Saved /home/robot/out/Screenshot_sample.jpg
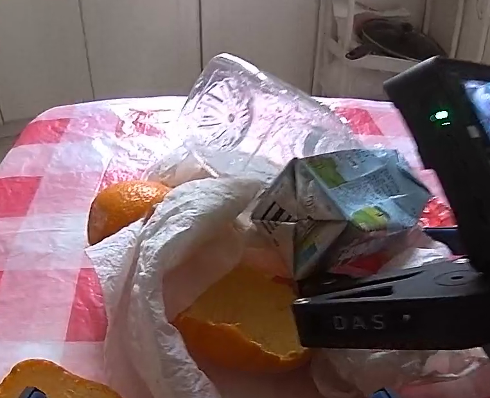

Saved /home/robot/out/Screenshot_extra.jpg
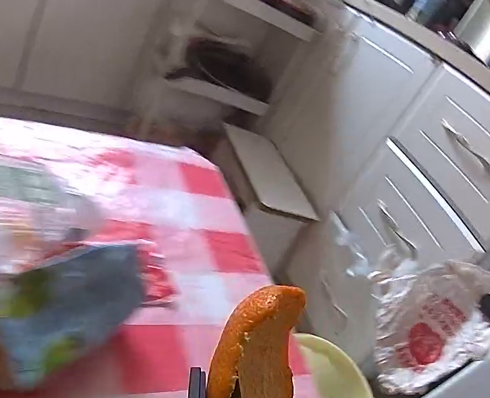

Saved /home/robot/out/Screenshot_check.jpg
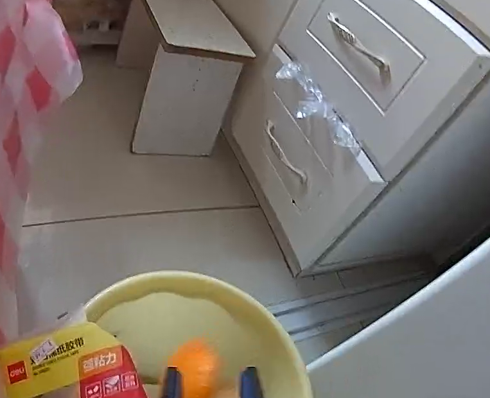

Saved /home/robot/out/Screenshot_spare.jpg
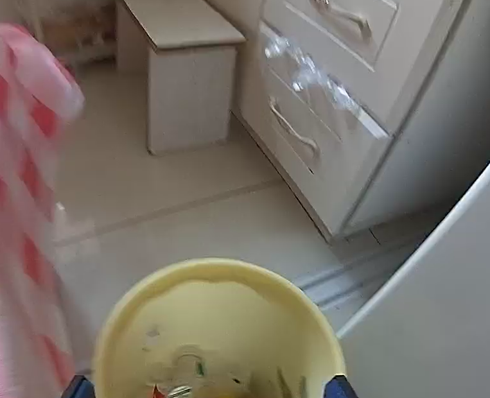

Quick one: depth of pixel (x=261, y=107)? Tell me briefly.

I'd estimate 74.1cm.

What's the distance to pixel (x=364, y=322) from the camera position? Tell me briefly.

39.7cm or so.

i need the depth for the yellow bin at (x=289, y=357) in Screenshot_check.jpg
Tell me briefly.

I'd say 32.3cm.

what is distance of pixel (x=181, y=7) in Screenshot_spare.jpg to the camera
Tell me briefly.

Around 76.2cm.

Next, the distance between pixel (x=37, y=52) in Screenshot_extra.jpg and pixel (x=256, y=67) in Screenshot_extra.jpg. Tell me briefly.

Straight line: 68.6cm.

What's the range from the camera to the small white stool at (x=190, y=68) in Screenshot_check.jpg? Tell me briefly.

Roughly 66.7cm.

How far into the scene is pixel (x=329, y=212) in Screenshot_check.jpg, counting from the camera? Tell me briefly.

It's roughly 57.7cm from the lens.

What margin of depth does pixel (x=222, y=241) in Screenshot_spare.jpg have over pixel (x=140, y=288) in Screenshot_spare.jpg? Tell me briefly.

Pixel (x=222, y=241) in Screenshot_spare.jpg is farther by 37.0cm.

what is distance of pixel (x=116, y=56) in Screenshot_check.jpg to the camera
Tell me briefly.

97.0cm.

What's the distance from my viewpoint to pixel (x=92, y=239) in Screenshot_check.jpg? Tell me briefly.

Approximately 61.1cm.

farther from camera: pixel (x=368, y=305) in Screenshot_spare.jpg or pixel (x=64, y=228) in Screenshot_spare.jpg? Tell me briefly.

Pixel (x=64, y=228) in Screenshot_spare.jpg, by depth.

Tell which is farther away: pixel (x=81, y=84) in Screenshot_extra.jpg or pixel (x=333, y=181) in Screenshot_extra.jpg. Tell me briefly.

It's pixel (x=81, y=84) in Screenshot_extra.jpg.

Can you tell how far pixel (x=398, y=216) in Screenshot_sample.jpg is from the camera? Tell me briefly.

Approximately 21.8cm.

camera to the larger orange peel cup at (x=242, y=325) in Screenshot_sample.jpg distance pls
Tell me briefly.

Roughly 16.7cm from the viewpoint.

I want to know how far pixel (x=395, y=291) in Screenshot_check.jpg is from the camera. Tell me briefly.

Estimated at 82.7cm.

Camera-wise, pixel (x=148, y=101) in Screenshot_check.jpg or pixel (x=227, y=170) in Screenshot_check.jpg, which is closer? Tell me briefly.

Pixel (x=148, y=101) in Screenshot_check.jpg.

